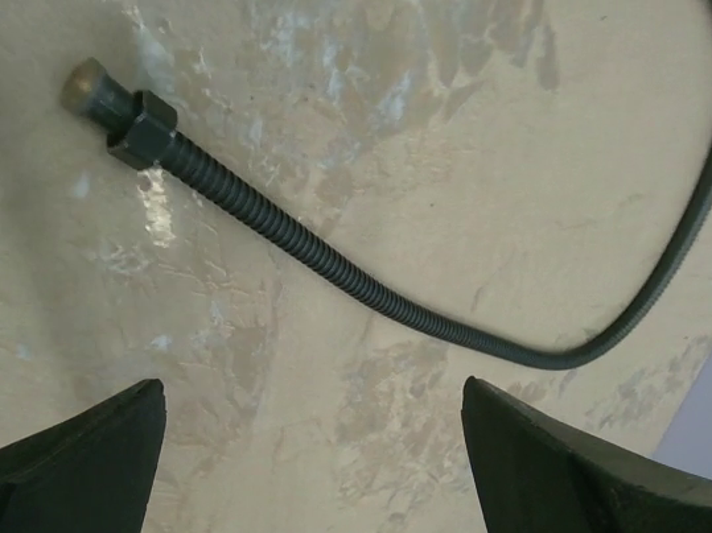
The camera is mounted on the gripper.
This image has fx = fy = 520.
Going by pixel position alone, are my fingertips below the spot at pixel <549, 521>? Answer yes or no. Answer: No
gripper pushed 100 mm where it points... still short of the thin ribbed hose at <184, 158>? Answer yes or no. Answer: No
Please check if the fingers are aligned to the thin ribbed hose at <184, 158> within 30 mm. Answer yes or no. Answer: No
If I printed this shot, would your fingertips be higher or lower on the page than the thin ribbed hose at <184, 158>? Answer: Lower
